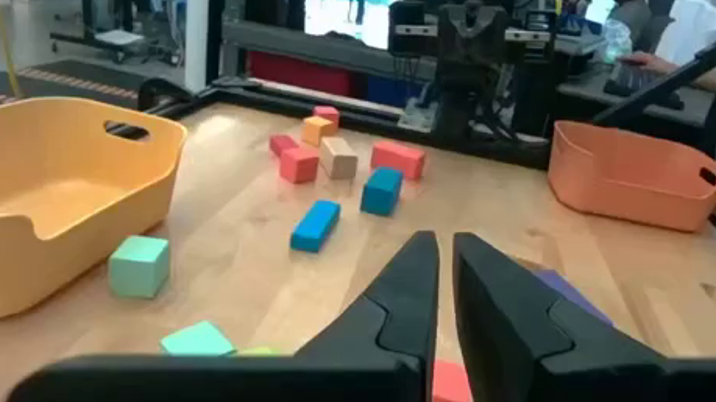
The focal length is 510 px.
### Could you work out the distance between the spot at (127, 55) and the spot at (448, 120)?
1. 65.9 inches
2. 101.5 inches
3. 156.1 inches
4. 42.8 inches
3

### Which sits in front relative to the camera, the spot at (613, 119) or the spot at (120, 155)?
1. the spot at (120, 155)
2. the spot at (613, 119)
1

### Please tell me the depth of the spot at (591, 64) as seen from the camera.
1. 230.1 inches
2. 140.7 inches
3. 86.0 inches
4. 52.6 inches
4

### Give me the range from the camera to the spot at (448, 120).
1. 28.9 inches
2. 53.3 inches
1

